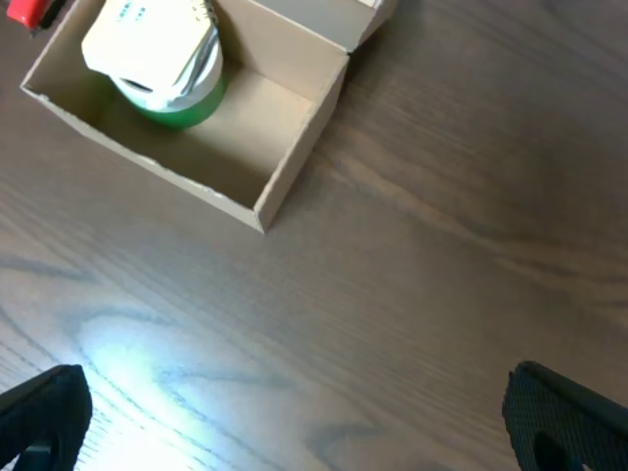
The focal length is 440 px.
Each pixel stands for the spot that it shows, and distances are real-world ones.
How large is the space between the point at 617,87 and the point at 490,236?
19.5 cm

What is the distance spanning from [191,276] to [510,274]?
285 mm

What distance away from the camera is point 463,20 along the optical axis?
42.8 centimetres

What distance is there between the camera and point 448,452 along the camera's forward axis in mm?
378

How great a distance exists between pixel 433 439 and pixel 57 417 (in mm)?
361

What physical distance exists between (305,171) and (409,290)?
0.465ft

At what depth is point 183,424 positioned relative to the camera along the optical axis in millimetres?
367

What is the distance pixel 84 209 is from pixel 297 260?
0.20 meters

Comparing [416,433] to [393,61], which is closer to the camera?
[416,433]

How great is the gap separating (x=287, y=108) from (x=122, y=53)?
5.94 inches

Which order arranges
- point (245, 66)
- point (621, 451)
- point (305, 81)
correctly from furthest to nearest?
point (245, 66)
point (305, 81)
point (621, 451)

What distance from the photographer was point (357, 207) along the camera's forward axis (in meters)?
0.40

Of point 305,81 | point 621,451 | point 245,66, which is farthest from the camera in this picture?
point 245,66

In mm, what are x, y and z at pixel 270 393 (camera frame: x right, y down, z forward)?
(-38, 135, 375)

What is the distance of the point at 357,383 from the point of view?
0.38m

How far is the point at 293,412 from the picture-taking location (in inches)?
14.73

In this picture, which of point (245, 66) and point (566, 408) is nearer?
point (566, 408)

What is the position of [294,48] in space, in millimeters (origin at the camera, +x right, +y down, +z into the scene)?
(-15, -145, 338)

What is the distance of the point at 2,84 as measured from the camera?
39.3cm

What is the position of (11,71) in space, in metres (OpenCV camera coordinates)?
(-0.283, -0.154, 0.395)

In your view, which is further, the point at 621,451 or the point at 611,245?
the point at 611,245

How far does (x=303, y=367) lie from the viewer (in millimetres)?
379

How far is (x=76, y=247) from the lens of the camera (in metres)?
0.38
